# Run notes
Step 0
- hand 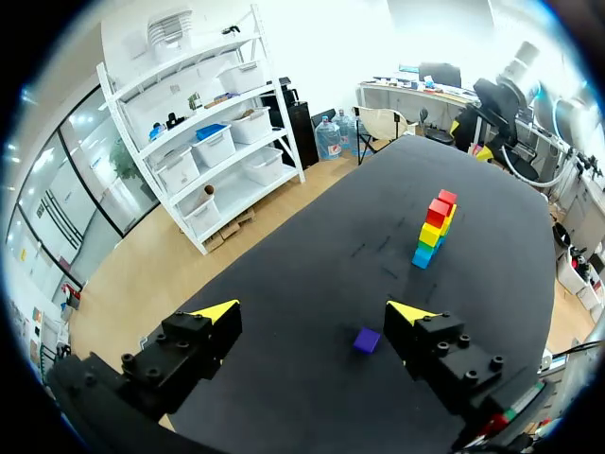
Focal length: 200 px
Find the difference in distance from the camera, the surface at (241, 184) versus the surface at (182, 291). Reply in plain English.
Just about 1.6 feet.
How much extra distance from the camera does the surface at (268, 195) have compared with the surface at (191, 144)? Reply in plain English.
The gap is 2.3 feet.
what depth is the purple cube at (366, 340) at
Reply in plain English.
I'd say 0.8 feet.
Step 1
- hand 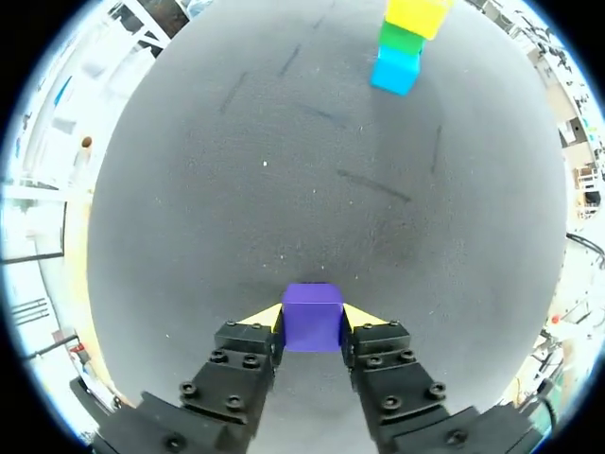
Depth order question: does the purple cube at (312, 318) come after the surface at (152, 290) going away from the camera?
No.
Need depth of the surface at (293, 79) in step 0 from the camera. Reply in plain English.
Depth: 5.7 feet.
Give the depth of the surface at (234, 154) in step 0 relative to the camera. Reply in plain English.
4.2 feet, roughly.
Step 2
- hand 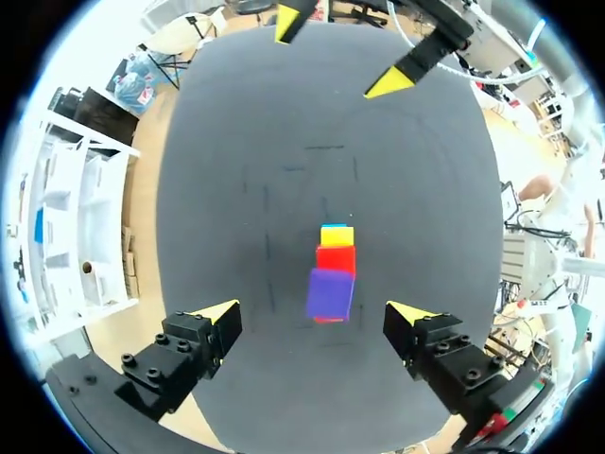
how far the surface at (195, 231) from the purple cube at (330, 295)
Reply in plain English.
Around 0.8 feet.
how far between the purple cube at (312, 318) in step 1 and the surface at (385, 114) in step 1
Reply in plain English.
They're about 0.5 feet apart.
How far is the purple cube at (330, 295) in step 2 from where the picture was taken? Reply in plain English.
0.5 feet from the camera.
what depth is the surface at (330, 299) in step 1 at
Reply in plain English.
Maybe 0.3 feet.
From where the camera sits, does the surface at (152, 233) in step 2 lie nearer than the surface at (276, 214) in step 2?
No.
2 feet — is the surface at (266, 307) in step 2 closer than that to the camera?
Yes.
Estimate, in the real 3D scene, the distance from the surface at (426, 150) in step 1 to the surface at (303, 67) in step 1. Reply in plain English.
It's about 0.4 feet.
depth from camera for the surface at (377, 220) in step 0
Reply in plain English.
About 1.4 feet from the camera.
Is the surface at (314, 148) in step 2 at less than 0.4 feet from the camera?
No.
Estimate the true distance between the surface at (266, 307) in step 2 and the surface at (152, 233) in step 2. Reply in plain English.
Best guess: 4.1 feet.
